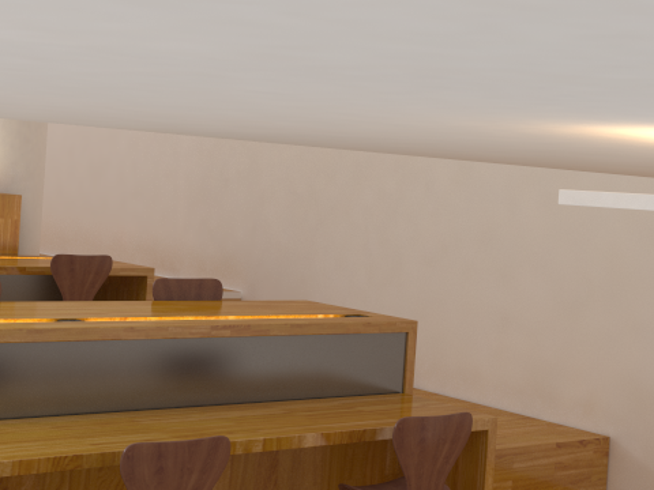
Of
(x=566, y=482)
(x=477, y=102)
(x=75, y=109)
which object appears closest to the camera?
(x=477, y=102)

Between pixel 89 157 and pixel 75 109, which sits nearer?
pixel 75 109

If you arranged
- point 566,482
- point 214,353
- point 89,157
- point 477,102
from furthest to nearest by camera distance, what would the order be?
point 89,157, point 566,482, point 214,353, point 477,102

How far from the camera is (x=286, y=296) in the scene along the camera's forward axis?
8254 mm

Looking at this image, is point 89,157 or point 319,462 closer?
point 319,462

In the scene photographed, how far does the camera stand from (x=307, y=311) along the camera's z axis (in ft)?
17.7

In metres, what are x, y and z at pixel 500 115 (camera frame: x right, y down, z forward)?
(0.17, -0.13, 1.17)

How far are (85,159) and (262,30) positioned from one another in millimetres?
10022

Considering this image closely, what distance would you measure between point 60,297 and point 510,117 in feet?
22.1

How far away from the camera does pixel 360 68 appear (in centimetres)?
81

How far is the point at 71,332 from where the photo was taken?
4.21m

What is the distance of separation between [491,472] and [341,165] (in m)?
3.32

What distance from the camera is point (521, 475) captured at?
5.85 metres

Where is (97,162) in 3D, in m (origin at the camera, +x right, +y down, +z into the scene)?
(-1.97, -0.71, 10.25)

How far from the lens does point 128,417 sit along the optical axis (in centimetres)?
429

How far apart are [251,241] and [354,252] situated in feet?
3.58

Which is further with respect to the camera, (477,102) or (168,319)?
(168,319)

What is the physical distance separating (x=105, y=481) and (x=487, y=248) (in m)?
3.21

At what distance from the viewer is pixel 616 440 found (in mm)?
6251

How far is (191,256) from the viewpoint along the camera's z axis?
9.14 metres

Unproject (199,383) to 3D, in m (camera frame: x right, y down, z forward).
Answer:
(-0.49, 0.53, 4.61)

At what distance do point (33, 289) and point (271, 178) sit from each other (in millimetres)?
1871

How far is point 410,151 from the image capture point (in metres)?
2.37
